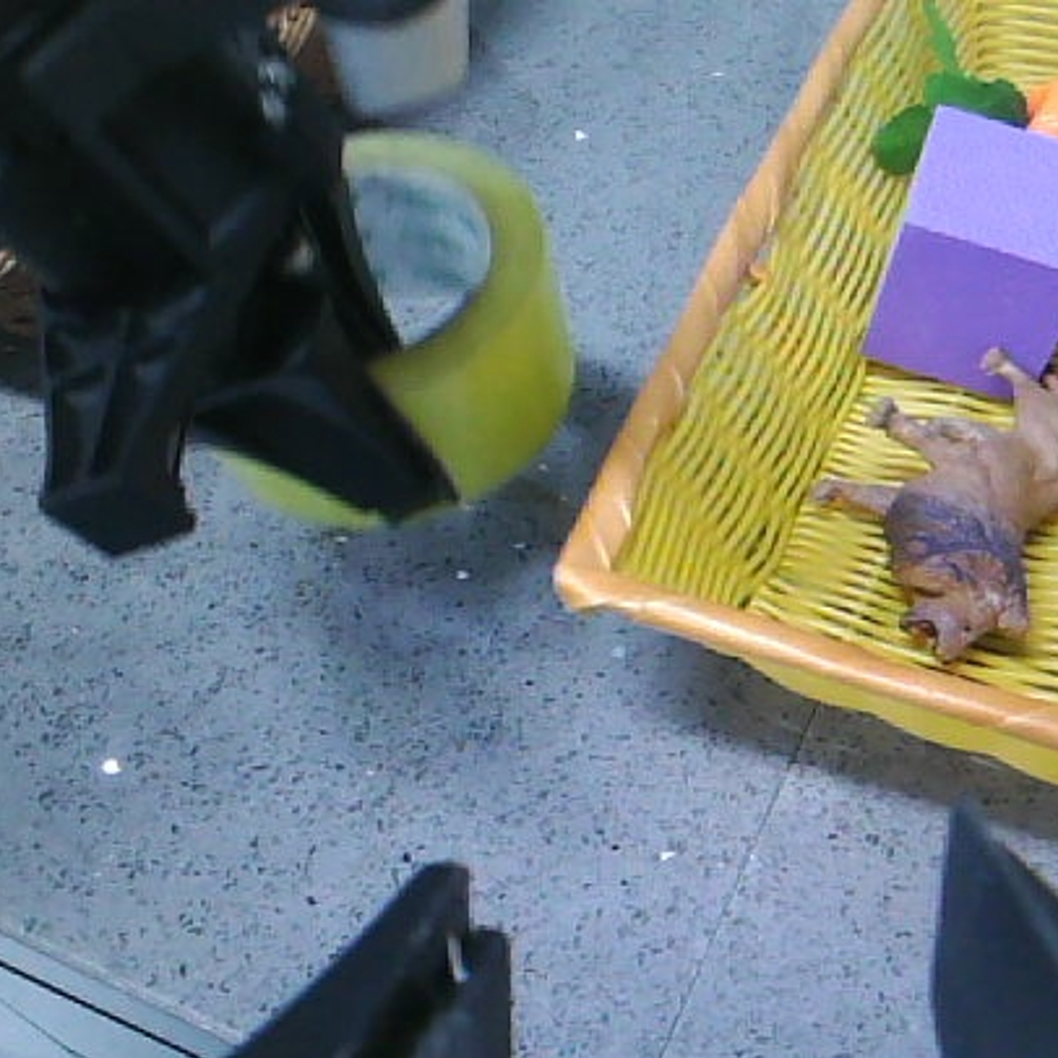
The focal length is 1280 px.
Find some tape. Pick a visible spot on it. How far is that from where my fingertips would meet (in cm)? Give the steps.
Where the fingertips would meet: pixel (720, 947), depth ≈ 11.7 cm
Tape: pixel (478, 379), depth ≈ 33.2 cm
Forward = object depth - fingertip depth = 33.2 - 11.7 = 21.5 cm
Right of the fingertips ≈ -5.7 cm
Down from the fingertips ≈ -8.8 cm
Straight-line distance = √(forward² + right² + down²) = √(21.5² + (-5.7)² + (-8.8)²) = 23.9 cm
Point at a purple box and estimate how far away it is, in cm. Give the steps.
Pixel: (994, 259)
Opposite edges: (954, 385), (1033, 133)
Size in the image = √((1033 - 954)² + (385 - 133)²) = 264 px
Physical size ≈ 8.2 cm
Distance from the camera = focal length × physical size / size in the image = 1280 × 8.2 / 264 = 39.8 cm
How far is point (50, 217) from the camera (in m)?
0.24
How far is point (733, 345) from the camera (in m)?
0.38
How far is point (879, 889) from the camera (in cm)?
34.1
